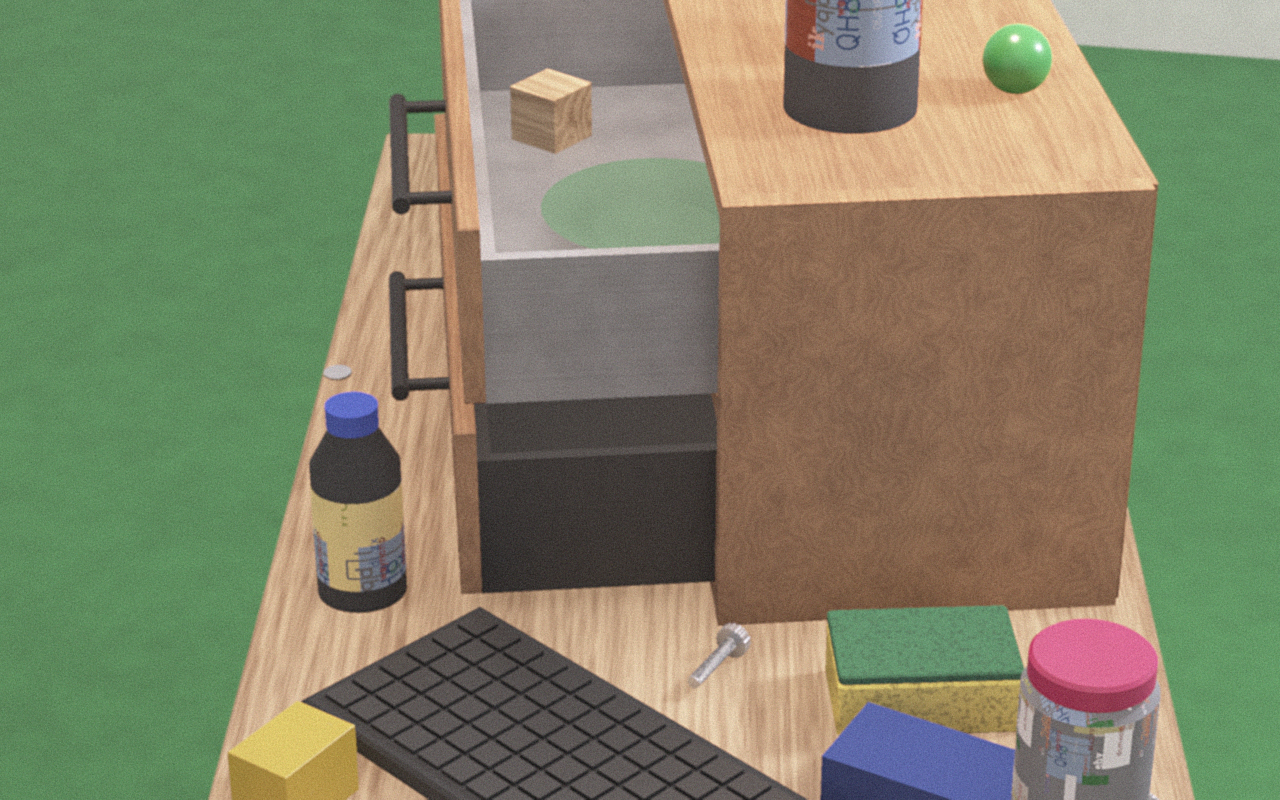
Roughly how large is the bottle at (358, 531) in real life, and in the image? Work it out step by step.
True size ~ 13.0 cm
Edges: (350, 392), (363, 612)
Size in the image = sqrt((363 - 350)**2 + (612 - 392)**2) = 220 px
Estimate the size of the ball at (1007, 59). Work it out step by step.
True size ~ 3.9 cm
Edges: (982, 59), (1052, 59)
Size in the image = 1052 - 982 = 70 px
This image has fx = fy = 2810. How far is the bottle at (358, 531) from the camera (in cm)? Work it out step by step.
Depth = focal length * true size / size in the image = 2810 * 13.0 / 220 = 166.0 cm
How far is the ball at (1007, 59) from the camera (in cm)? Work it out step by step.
Depth = focal length * true size / size in the image = 2810 * 3.9 / 70 = 156.6 cm
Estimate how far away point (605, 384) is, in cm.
154.2
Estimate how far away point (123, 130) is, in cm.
438.1
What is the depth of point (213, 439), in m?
3.544
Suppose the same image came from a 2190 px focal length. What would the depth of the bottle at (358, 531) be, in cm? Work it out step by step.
Depth = focal length * true size / size in the image = 2190 * 13.0 / 220 = 129.4 cm
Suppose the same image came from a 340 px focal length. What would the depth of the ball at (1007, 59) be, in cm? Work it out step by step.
Depth = focal length * true size / size in the image = 340 * 3.9 / 70 = 18.9 cm
